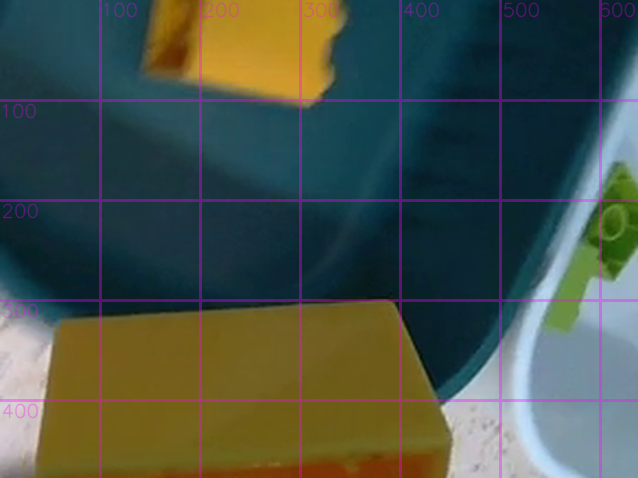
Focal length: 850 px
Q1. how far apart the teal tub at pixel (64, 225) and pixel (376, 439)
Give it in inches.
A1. 7.1 inches

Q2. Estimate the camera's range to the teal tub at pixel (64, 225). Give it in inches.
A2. 9.1 inches

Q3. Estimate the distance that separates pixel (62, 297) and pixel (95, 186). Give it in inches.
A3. 2.3 inches

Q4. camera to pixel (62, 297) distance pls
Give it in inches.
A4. 7.1 inches

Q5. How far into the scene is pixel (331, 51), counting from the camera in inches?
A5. 10.5 inches

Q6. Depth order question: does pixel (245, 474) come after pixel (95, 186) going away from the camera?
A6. nope

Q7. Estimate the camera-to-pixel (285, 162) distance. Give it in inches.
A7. 10.4 inches

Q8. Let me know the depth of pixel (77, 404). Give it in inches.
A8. 2.6 inches

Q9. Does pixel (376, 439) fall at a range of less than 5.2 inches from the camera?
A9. yep

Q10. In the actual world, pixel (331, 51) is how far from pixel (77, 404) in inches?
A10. 8.4 inches

